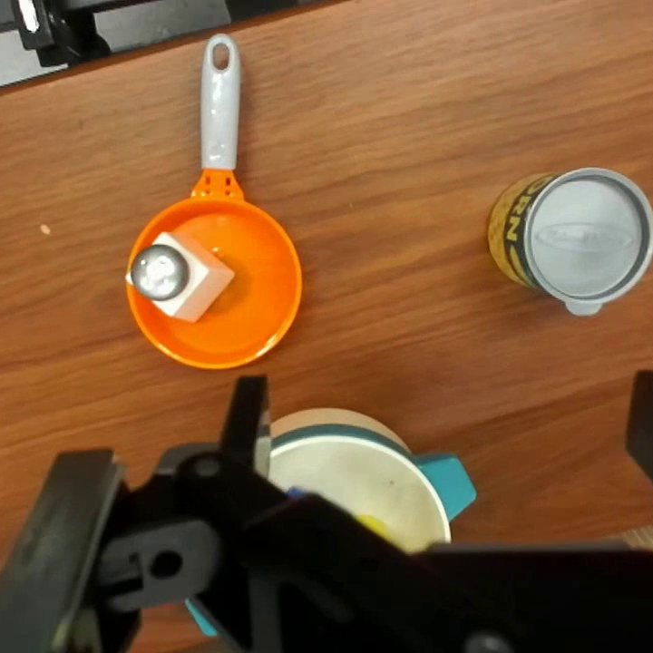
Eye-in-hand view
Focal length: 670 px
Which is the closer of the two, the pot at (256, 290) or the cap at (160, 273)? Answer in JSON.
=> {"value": "cap"}
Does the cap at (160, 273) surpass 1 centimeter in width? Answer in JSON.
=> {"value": true}
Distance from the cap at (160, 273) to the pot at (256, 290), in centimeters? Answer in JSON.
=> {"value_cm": 8.1}
